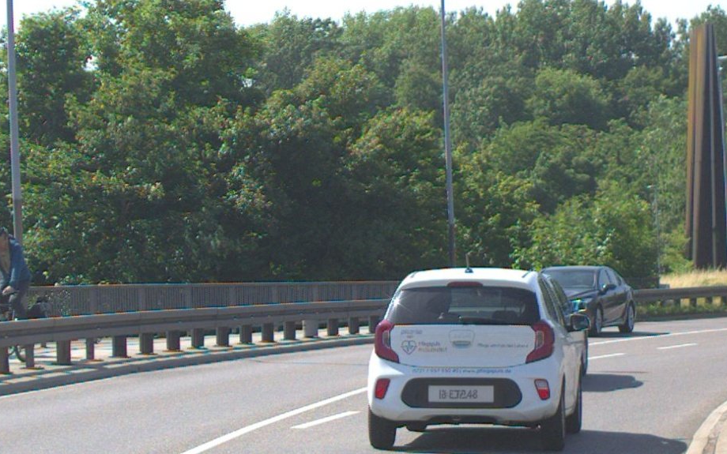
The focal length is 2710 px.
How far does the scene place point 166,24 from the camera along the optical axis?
229ft

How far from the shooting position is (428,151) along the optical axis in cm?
6956

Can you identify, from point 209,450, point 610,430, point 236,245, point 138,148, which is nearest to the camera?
point 209,450

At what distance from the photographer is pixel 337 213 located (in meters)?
67.1

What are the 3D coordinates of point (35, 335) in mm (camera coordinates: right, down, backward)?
(-4019, 1319, -32991)

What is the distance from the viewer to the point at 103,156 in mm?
65334

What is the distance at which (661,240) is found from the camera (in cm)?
7984

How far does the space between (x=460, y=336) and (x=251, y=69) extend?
50.5 meters

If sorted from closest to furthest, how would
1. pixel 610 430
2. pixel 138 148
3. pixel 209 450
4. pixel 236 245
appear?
1. pixel 209 450
2. pixel 610 430
3. pixel 236 245
4. pixel 138 148

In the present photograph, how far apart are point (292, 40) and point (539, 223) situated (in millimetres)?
11614

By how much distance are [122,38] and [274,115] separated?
745cm

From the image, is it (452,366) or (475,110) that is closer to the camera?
(452,366)

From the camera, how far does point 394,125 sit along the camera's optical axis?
67.6m

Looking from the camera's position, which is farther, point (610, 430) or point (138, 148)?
point (138, 148)

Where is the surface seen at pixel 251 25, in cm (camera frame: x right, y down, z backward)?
(-292, -522, -7065)

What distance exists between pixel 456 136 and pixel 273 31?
548 centimetres

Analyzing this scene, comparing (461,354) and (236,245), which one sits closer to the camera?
(461,354)

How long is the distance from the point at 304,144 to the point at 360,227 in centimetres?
257

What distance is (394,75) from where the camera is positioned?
71200mm

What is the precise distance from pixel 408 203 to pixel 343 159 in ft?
6.43

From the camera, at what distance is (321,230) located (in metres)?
66.1

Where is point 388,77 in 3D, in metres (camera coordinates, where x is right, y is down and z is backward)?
(0.65, -3.89, -71.26)

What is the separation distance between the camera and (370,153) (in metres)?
67.5
